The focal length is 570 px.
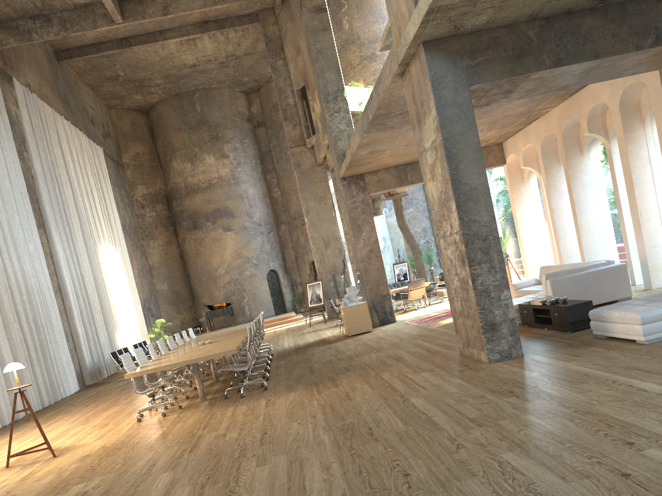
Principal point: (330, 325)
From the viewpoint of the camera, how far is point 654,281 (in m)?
9.96

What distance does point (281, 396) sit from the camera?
309 inches

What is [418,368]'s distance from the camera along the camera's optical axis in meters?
7.60

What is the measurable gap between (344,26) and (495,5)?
40.1ft

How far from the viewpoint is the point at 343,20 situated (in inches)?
663

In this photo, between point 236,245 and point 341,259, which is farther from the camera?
point 236,245

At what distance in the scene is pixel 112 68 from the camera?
74.0 feet

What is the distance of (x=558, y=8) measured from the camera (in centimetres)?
650

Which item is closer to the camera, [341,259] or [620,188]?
[620,188]

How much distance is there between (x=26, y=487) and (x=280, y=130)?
81.1 ft

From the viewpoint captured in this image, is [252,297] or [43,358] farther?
[252,297]

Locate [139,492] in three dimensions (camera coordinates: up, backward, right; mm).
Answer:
(-1436, -4859, -1634)

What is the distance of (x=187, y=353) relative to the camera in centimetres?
938

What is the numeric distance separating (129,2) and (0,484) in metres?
12.6

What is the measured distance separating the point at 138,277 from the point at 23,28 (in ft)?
39.0

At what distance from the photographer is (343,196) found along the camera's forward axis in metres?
14.3

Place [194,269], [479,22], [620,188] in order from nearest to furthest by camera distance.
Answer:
[479,22] → [620,188] → [194,269]

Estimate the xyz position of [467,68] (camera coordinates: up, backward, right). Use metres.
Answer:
(3.00, -6.63, 1.59)

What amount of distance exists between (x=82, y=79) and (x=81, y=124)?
2.90 m

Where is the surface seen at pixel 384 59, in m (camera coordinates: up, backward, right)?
(7.87, -16.81, 1.58)

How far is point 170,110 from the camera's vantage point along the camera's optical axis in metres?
26.9

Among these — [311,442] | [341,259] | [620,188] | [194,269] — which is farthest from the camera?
[194,269]

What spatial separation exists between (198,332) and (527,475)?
1052 inches
